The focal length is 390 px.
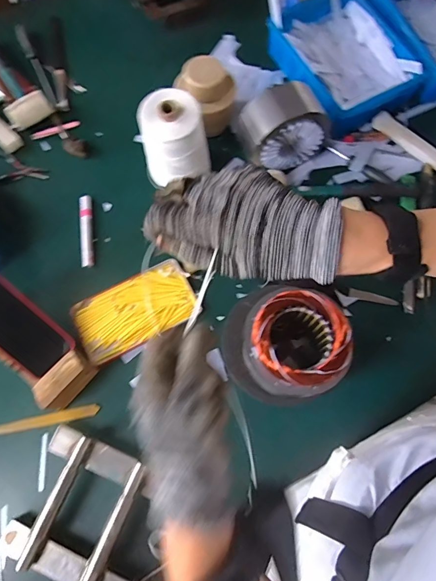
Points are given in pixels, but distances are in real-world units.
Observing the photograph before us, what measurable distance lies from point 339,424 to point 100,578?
0.453m

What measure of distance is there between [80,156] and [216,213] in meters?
0.620

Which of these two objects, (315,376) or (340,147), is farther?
(340,147)

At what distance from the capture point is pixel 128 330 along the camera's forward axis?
66.0cm

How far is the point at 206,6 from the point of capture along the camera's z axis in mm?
835

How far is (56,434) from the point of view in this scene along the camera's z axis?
0.599 metres

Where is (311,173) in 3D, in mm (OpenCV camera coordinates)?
(181, -226, 747)

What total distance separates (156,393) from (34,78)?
831mm

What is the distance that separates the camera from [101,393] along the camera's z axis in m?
0.635

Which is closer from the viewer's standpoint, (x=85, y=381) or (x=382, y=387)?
(x=85, y=381)

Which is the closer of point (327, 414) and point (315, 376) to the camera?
point (315, 376)

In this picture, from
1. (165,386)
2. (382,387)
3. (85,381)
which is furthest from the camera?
(382,387)

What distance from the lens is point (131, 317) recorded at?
0.665 m

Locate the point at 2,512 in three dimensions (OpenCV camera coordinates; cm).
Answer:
(-31.3, 32.3, 57.9)

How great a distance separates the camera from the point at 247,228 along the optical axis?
26.4 cm

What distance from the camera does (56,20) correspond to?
0.912 m

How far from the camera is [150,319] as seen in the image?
2.179ft

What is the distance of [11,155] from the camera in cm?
76.6

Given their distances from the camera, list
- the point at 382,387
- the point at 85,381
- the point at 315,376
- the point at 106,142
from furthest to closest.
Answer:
1. the point at 106,142
2. the point at 382,387
3. the point at 85,381
4. the point at 315,376

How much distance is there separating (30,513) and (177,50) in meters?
0.909

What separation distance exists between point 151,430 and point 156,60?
855mm

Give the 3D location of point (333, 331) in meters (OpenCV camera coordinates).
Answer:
(0.159, 0.057, 0.535)

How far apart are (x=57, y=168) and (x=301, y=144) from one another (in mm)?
469
